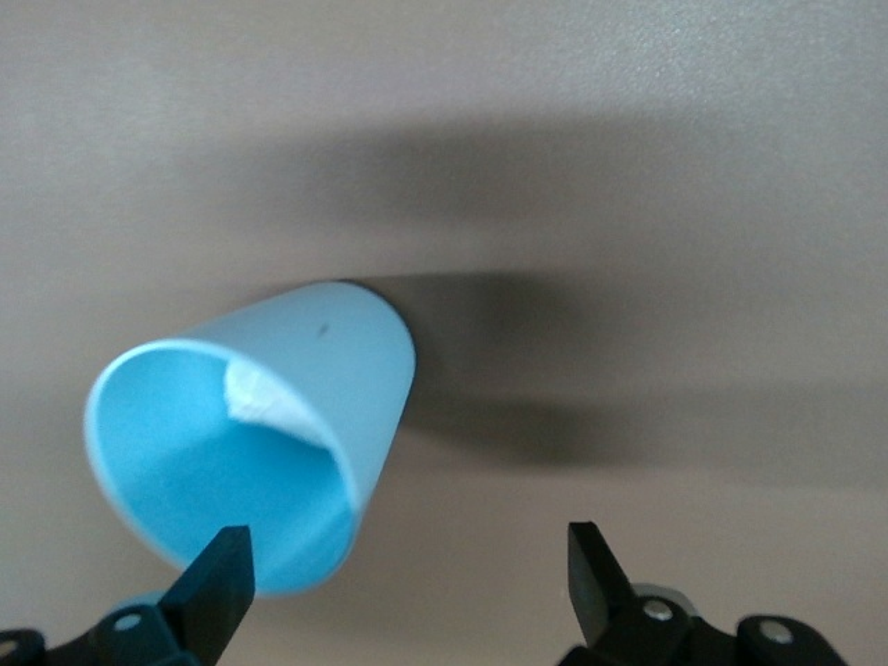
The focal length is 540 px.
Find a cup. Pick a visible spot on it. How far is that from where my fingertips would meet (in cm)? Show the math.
Where the fingertips would meet: at (412, 530), depth ≈ 16.4 cm
Cup: at (254, 419), depth ≈ 19.6 cm
Forward = object depth - fingertip depth = 19.6 - 16.4 = 3.2 cm
Right of the fingertips ≈ -6.0 cm
Down from the fingertips ≈ -2.9 cm
Distance = √(forward² + right² + down²) = √(3.2² + (-6.0)² + (-2.9)²) = 7.4 cm
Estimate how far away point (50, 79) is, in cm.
19.4
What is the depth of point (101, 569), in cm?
30.5
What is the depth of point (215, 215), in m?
0.20
